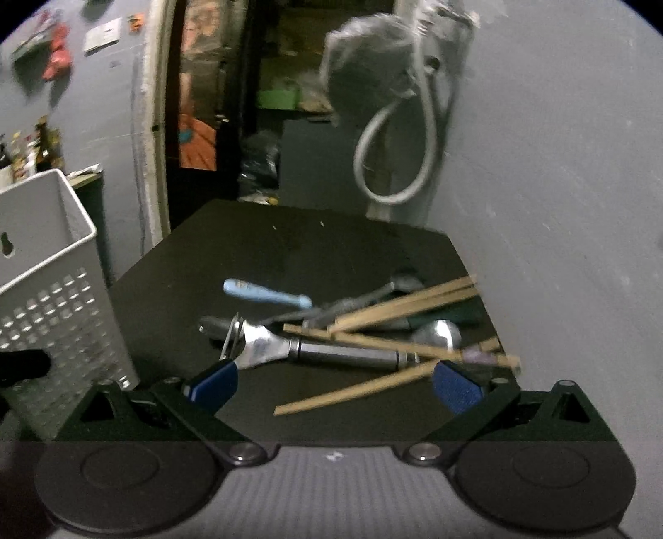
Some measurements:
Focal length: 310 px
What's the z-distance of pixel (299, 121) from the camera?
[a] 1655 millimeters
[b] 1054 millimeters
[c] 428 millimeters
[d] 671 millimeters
b
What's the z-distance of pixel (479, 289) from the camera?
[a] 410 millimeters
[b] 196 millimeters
a
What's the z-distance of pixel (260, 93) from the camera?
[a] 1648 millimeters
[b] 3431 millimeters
a
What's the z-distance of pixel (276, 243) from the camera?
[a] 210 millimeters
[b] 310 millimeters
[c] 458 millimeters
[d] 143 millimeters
c
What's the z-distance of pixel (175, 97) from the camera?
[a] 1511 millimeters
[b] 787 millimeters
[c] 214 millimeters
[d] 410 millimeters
b
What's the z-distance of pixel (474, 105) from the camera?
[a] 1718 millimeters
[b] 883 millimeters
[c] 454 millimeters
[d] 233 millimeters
c
